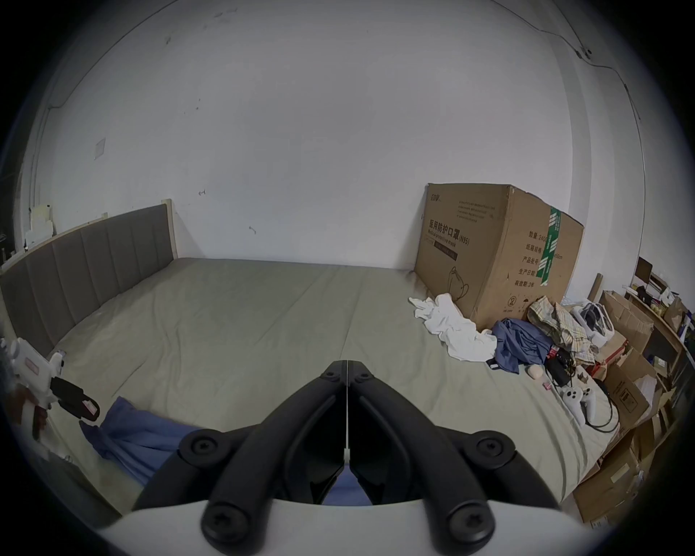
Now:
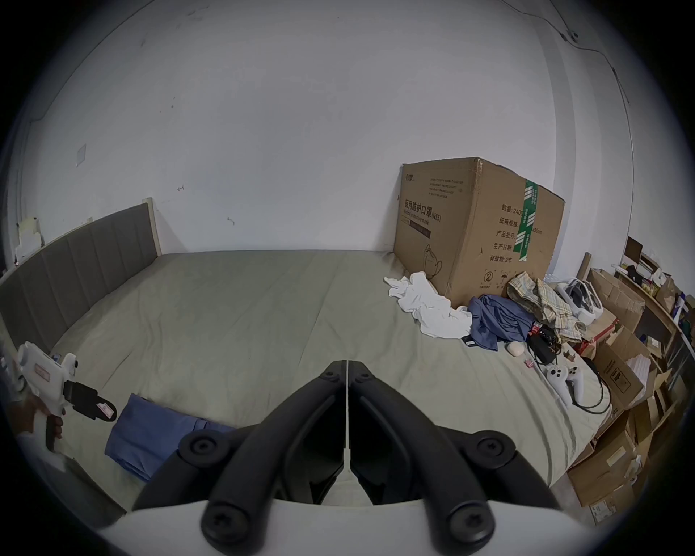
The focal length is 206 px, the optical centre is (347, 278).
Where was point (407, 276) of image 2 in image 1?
[432, 297]
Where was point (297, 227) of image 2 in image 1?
[320, 241]
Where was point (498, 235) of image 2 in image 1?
[523, 261]
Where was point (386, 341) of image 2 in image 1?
[416, 364]
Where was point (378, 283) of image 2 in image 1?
[403, 303]
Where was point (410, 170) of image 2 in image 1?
[436, 190]
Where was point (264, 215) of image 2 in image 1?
[287, 226]
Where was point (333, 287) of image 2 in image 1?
[359, 305]
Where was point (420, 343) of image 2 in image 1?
[448, 366]
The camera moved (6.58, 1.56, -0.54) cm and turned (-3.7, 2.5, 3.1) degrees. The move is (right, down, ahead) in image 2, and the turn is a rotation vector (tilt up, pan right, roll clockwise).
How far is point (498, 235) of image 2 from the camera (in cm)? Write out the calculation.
In image 1: (523, 261)
Lens distortion: too large to triangulate
Depth by eye ≈ 52.2 cm
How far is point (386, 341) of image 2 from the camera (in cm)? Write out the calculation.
In image 1: (416, 364)
Lens distortion: too large to triangulate
Depth by eye ≈ 50.6 cm
